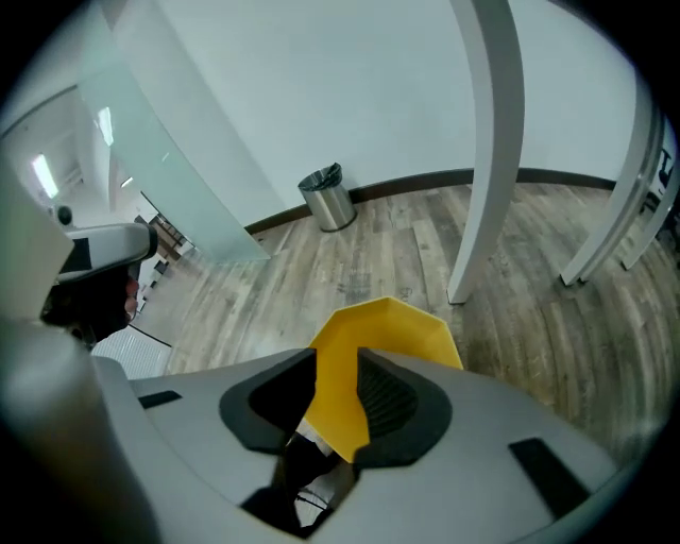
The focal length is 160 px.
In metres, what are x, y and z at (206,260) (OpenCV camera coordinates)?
(-1.493, -0.086, 1.525)

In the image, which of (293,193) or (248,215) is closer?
(293,193)

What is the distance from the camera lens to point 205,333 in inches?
31.43

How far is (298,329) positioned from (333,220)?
58.7 cm

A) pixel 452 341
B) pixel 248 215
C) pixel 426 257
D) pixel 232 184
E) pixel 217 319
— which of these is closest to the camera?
pixel 452 341

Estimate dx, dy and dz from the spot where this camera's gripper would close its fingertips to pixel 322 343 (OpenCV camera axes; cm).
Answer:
(-2.0, 8.0, 15.9)

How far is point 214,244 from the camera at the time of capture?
1077 millimetres

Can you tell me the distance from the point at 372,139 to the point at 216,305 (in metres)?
1.397

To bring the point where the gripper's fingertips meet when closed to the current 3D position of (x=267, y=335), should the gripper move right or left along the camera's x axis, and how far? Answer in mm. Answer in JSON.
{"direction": "left", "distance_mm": 303}

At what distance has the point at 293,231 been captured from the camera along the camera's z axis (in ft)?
3.598

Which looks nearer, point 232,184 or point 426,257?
point 426,257

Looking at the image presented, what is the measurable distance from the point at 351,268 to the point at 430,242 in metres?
0.363

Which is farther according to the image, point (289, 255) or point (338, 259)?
point (289, 255)

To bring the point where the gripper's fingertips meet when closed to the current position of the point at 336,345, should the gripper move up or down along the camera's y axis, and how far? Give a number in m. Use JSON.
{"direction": "down", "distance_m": 0.093}

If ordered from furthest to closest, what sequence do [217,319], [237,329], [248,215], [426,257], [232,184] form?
1. [248,215]
2. [232,184]
3. [217,319]
4. [237,329]
5. [426,257]

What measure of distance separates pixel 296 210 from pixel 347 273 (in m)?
0.723

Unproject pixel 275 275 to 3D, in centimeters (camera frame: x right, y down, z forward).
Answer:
(-34.9, 4.1, 86.5)

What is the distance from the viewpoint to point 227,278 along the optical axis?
106.9 centimetres

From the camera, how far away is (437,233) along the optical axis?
0.638 meters

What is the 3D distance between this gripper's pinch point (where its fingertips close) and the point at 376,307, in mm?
165

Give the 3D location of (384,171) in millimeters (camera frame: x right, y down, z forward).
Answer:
(270, -567, 835)

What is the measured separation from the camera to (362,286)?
622 mm

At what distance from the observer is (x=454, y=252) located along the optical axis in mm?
553

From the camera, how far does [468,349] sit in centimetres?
35.5

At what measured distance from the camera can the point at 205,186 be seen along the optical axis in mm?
632

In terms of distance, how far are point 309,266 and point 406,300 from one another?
0.492 meters

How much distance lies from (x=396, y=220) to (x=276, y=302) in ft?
2.391
